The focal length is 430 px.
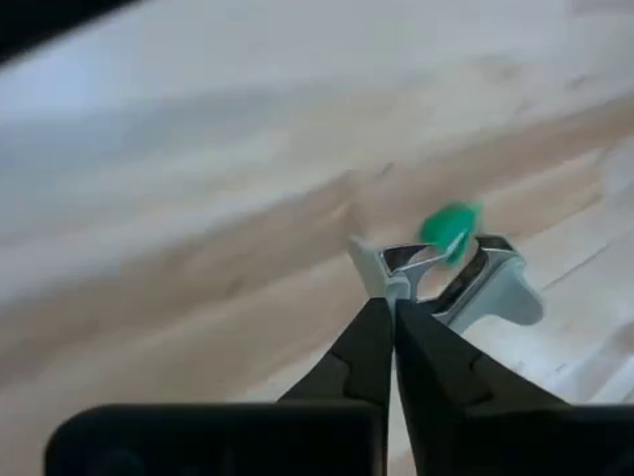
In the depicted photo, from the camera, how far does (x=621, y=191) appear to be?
371 mm

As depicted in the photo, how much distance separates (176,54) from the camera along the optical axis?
0.578 feet

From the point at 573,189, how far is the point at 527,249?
0.076m

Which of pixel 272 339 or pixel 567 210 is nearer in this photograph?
pixel 272 339

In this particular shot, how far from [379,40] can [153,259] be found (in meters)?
0.157

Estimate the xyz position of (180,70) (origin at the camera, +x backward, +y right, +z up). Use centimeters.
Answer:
(-17.7, -5.5, 6.7)

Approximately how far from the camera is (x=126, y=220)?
172 millimetres

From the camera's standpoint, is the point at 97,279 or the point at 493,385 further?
the point at 97,279

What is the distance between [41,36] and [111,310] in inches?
3.91

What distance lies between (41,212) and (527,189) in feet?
0.943

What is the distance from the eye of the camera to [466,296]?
0.162 meters

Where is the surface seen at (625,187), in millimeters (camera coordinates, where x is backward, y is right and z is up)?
(-375, 289, 48)

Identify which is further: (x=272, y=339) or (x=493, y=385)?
(x=272, y=339)

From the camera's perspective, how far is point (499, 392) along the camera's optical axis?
0.194 ft

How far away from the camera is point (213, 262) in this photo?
0.190m

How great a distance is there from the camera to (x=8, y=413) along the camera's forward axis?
0.158 metres

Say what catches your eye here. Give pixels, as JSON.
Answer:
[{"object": "grey staple remover", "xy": [466, 280]}]

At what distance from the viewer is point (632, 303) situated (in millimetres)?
399
